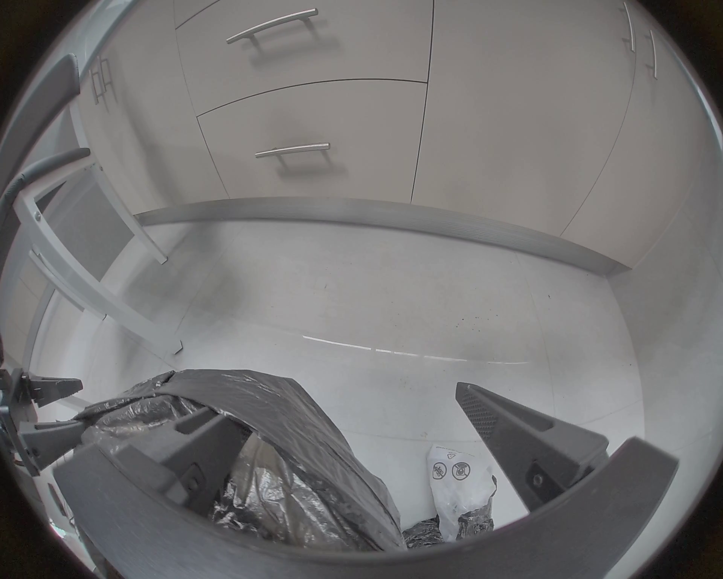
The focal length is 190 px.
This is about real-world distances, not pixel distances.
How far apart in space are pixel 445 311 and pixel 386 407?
20.7 cm

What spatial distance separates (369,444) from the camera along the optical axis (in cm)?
23.8

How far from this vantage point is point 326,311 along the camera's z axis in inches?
14.44

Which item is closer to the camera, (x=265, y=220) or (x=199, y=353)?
(x=199, y=353)

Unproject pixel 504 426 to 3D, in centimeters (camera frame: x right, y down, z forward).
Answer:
(5.4, 5.1, 5.3)

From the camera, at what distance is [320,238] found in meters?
0.487

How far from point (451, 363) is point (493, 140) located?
0.387 meters

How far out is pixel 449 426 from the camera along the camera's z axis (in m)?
0.246

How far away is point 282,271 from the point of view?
42.6cm

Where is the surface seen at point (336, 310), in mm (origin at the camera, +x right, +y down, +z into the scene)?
(-47, 40, 368)

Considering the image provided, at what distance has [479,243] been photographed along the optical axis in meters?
0.480

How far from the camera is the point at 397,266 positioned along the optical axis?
42.9cm

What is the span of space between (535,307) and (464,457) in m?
0.368

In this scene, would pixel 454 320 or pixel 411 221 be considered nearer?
pixel 454 320

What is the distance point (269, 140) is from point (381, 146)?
218 mm

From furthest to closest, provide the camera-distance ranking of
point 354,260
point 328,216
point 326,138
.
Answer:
point 328,216 → point 354,260 → point 326,138

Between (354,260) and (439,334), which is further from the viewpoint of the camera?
(354,260)

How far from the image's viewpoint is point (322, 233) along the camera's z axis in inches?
19.61

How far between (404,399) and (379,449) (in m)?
0.085

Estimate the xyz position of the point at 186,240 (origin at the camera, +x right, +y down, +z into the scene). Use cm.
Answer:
(-60.6, -16.7, 52.0)

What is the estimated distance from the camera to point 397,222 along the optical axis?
1.603ft

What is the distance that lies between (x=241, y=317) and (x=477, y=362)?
0.459 metres

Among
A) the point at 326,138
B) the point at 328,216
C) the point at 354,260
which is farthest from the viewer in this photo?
the point at 328,216
